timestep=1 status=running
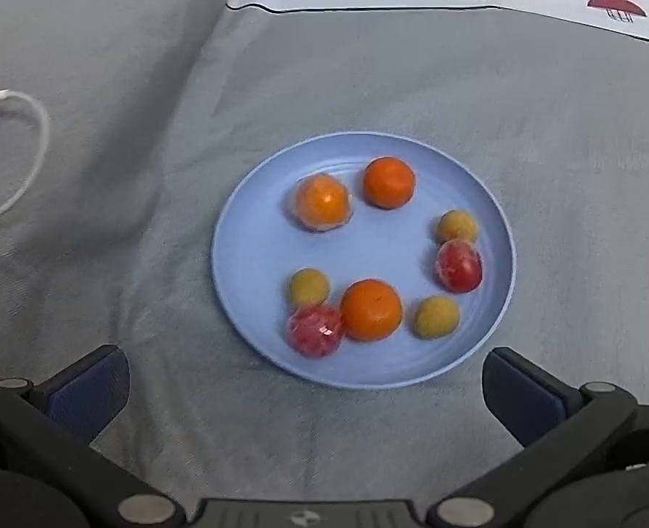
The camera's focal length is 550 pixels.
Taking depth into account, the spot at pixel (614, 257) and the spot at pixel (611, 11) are 35.5 centimeters apart.
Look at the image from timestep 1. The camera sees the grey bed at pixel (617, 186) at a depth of 39.8 centimeters.
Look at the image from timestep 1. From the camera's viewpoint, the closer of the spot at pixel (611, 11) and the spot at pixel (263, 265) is the spot at pixel (263, 265).
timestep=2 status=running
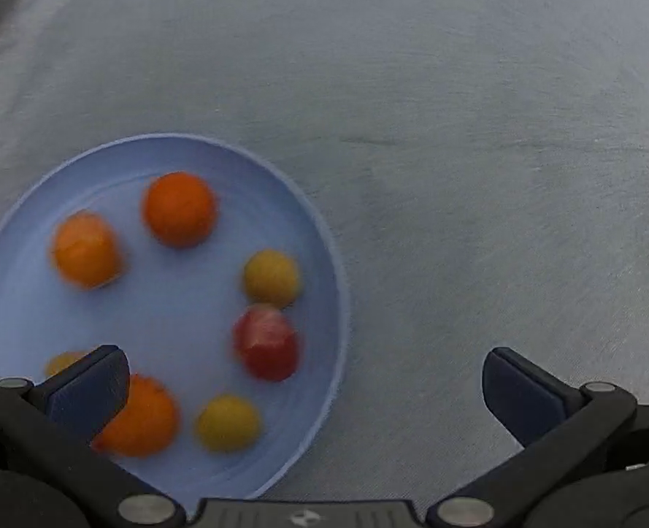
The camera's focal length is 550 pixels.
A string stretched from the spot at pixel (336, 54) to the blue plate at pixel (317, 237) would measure 13.3 centimeters.
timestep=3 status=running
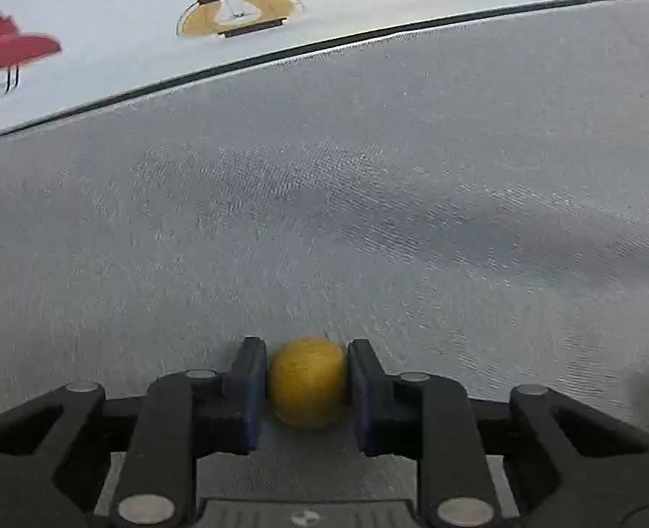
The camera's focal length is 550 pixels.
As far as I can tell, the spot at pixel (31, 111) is 21.9 centimeters from the camera.
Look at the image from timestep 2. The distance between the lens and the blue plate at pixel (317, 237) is 24.5 centimeters.
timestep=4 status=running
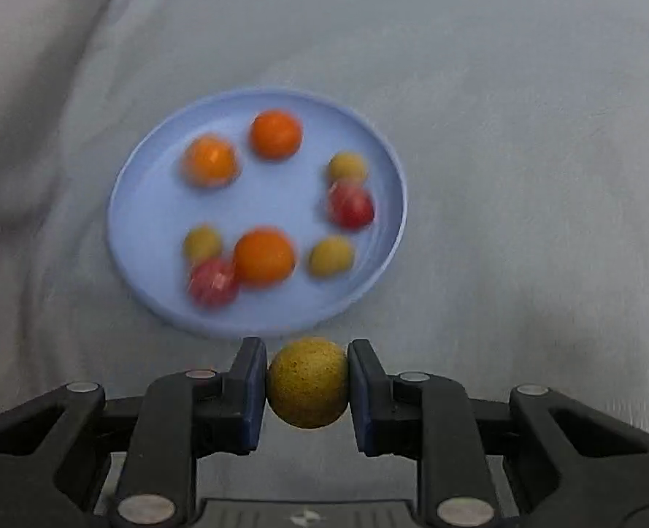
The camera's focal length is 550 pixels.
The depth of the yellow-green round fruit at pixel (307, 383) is 12.6 centimeters.
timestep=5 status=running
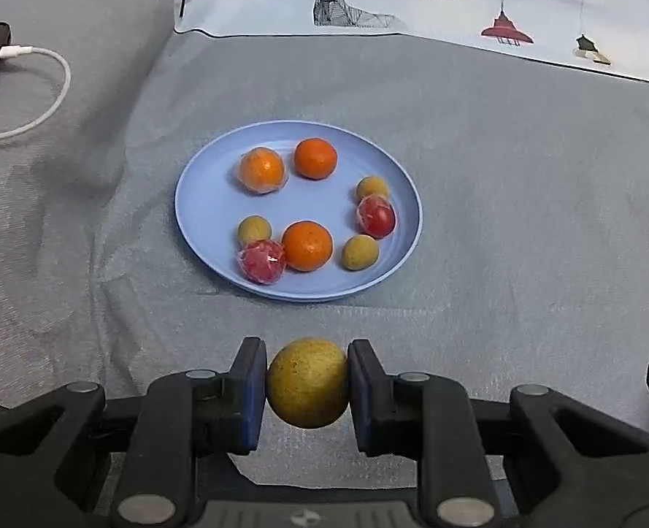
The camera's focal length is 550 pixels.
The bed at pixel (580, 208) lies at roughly 49.1 centimeters from the camera.
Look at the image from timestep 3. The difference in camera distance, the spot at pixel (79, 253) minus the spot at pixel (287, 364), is 4.6 centimeters.
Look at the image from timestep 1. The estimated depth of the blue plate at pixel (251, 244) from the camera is 36.8 centimeters.
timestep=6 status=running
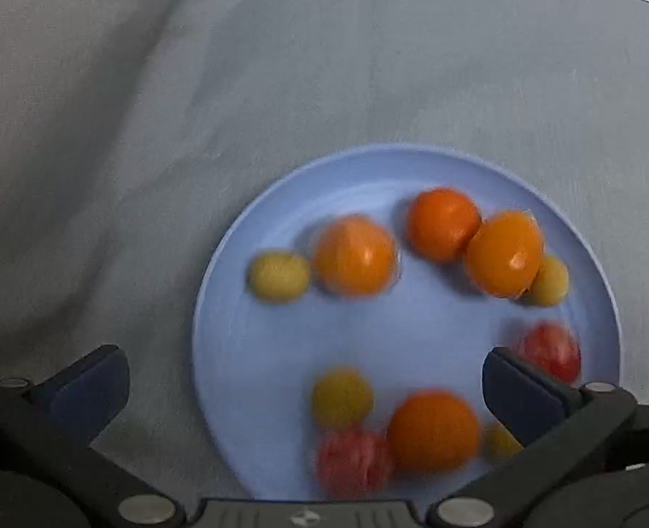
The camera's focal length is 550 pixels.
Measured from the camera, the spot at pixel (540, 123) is 31.6 centimeters away.
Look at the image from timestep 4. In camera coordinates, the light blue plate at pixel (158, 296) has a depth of 32.5 centimeters.
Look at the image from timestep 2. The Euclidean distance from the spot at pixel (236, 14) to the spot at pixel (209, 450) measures 26.9 centimeters.
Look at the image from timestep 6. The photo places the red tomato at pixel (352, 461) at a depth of 20.3 centimeters.
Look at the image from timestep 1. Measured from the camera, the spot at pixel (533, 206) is 39.2 centimeters away.
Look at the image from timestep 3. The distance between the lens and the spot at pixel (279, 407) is 13.5 centimeters.
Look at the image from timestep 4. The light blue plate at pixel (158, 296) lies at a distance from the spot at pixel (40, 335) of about 8.3 centimeters.
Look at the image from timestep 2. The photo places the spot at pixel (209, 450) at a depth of 22.9 centimeters.
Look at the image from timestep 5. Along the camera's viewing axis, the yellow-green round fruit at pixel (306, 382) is 12.7 centimeters out.
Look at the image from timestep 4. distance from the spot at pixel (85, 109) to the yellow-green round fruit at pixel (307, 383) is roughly 38.7 centimeters
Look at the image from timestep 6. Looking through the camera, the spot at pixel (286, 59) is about 33.5 centimeters away.
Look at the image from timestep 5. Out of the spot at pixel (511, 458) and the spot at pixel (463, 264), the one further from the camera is the spot at pixel (463, 264).
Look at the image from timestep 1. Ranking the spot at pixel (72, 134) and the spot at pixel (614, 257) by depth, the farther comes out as the spot at pixel (614, 257).
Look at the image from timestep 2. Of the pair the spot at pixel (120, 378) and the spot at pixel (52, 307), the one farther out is the spot at pixel (52, 307).
